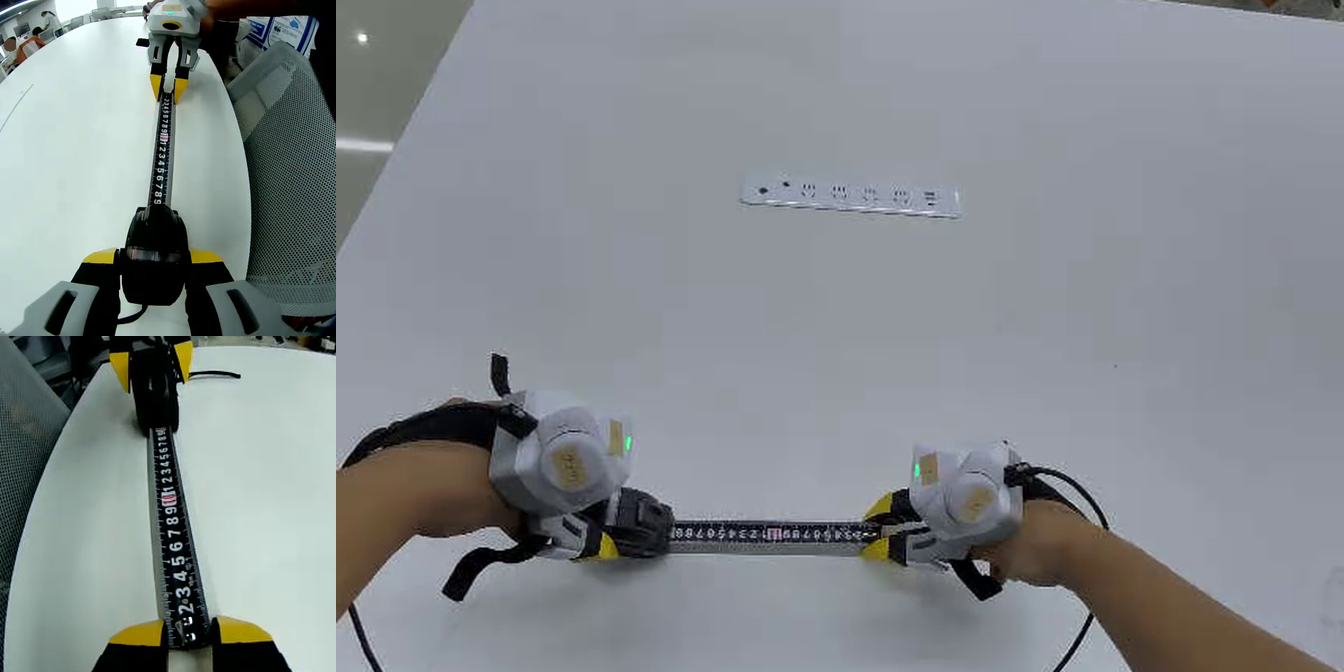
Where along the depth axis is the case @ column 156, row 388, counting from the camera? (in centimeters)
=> Somewhere near 21.3 centimetres.
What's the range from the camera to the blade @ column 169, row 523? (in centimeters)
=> 15.9 centimetres from the camera.
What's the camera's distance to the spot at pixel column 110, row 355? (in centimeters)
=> The camera is 21.1 centimetres from the spot at pixel column 110, row 355.
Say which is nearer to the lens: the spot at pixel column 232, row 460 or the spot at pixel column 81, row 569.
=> That's the spot at pixel column 81, row 569.
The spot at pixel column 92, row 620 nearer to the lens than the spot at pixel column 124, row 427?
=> Yes.
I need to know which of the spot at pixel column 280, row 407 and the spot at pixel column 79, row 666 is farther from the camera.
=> That would be the spot at pixel column 280, row 407.
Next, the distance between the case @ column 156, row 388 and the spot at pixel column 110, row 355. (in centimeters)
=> Roughly 6.7 centimetres in a straight line.
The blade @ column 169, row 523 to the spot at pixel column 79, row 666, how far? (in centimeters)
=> Estimated: 11.2 centimetres.
